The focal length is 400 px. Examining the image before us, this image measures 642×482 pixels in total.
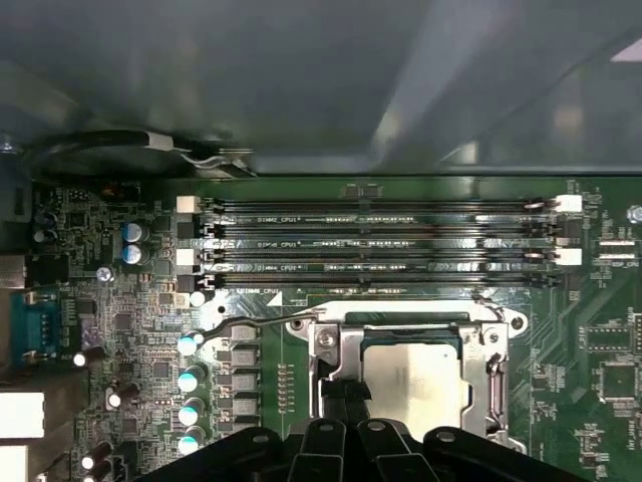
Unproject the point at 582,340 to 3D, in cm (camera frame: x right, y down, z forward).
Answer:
(11.3, 4.1, 17.0)

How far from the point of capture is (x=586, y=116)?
98 mm

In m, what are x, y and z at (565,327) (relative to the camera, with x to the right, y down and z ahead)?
(0.106, 0.036, 0.170)

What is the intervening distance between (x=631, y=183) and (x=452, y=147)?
0.099 metres

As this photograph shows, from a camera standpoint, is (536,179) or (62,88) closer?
(62,88)

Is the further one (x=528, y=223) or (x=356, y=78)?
(x=528, y=223)

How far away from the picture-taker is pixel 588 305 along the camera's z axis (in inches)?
6.70

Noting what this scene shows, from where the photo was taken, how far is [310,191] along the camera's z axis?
0.169 meters

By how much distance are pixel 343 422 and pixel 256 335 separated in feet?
0.180

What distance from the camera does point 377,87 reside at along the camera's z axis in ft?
0.280

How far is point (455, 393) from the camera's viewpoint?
0.163 metres

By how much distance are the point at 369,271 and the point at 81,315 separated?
0.126m

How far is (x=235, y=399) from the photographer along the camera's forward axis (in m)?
0.164

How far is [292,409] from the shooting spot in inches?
6.72

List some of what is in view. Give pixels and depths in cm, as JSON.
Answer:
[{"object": "green motherboard", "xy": [140, 301], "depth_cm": 17.1}, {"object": "cpu", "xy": [410, 377], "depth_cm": 16.3}]

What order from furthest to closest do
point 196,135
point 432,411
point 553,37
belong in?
point 432,411 > point 196,135 > point 553,37

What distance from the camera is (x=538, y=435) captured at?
17.1 cm

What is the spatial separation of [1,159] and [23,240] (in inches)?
2.24
